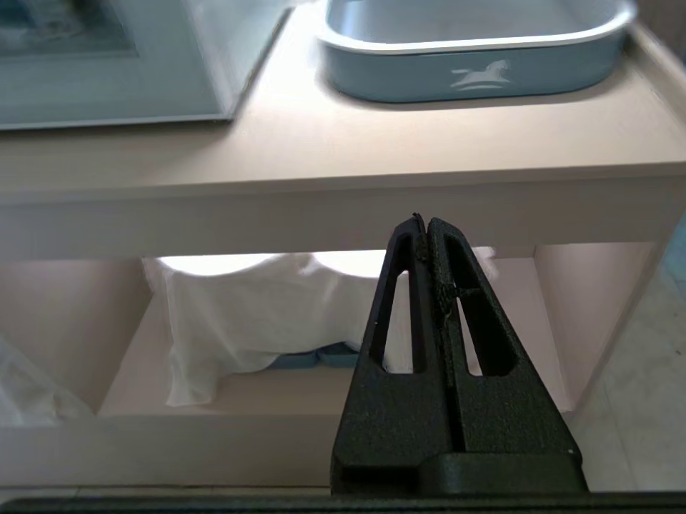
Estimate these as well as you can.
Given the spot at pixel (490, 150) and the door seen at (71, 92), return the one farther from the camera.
the door seen at (71, 92)
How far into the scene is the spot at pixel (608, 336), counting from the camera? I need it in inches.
approximately 22.8 in
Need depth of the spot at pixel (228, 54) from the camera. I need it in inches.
approximately 18.9 in
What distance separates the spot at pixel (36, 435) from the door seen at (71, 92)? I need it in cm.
approximately 72.9 cm
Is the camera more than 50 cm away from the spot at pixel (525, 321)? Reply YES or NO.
YES
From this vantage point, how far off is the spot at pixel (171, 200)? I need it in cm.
approximately 45.3 cm
